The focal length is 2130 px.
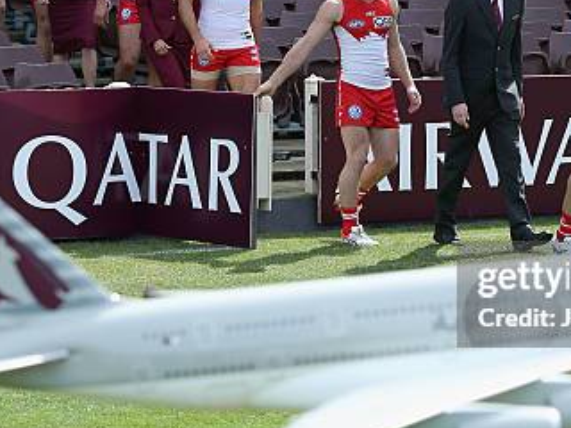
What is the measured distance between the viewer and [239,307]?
2991 millimetres

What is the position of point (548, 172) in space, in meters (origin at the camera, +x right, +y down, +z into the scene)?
(1.72, -0.27, 13.86)

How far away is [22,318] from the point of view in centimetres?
311

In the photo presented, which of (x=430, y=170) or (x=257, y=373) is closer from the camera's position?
(x=257, y=373)

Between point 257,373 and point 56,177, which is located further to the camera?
point 56,177

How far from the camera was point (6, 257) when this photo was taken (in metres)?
3.11

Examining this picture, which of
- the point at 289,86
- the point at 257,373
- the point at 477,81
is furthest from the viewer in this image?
the point at 289,86

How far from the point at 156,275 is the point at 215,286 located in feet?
2.09

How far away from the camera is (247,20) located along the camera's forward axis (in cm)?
1322

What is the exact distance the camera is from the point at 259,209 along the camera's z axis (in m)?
13.0

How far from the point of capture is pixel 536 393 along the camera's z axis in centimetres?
317

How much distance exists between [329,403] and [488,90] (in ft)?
30.2

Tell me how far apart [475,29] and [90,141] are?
239 cm

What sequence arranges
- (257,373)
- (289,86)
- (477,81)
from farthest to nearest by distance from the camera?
(289,86), (477,81), (257,373)

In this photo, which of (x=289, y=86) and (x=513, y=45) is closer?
(x=513, y=45)

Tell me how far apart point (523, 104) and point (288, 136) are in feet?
9.43

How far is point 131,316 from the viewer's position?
3.02 meters

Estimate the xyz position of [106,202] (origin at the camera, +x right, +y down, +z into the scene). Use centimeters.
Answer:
(-107, -7, 1276)

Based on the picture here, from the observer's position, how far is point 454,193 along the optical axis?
12.5 metres

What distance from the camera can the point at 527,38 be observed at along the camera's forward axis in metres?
16.6

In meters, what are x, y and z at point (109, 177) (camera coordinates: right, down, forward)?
(-1.05, -0.22, 12.76)

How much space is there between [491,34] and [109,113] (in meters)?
2.33

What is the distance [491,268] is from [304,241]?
380 inches
